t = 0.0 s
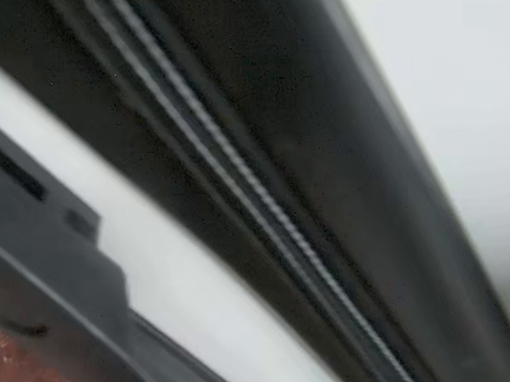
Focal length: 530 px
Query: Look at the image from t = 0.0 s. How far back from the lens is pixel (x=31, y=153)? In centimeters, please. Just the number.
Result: 6.2
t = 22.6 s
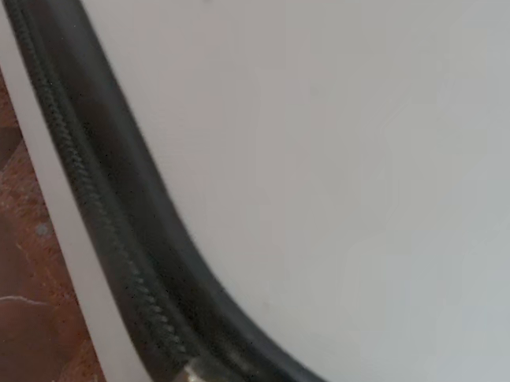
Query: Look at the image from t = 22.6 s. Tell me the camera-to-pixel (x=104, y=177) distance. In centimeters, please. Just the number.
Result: 8.9
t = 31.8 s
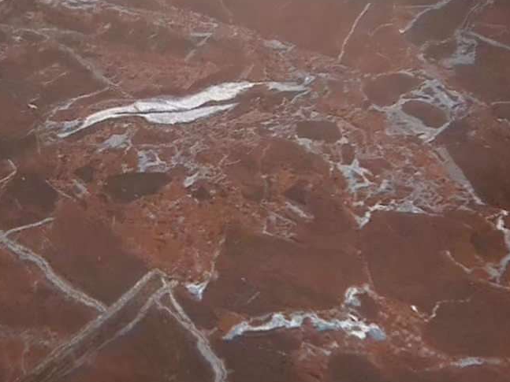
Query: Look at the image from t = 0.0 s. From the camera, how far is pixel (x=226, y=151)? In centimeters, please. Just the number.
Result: 5.7
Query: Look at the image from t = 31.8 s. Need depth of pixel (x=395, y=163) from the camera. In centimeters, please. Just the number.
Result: 25.4
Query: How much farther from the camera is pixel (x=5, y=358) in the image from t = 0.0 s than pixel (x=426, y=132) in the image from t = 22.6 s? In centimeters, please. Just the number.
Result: 7.6
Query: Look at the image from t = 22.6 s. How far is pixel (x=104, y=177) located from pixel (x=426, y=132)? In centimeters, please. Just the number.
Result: 5.0
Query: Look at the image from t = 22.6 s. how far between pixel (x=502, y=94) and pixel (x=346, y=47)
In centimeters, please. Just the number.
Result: 1.8
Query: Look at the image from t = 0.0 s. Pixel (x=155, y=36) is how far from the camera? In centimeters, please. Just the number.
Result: 4.9
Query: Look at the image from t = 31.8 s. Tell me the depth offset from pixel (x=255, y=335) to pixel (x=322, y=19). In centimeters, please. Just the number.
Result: 12.4
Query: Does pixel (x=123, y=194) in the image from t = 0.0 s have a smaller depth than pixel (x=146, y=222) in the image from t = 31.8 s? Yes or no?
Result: yes
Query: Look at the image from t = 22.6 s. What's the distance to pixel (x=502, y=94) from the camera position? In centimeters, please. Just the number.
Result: 7.0
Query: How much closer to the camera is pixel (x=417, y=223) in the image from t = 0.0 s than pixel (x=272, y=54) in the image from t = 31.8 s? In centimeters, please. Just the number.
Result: 22.7
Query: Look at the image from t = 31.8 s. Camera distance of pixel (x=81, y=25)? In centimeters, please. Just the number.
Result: 28.1
